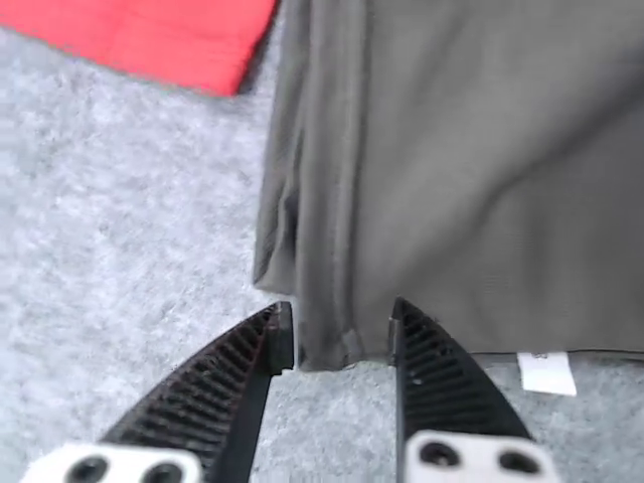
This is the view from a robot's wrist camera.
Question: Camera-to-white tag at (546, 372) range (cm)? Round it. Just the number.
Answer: 16

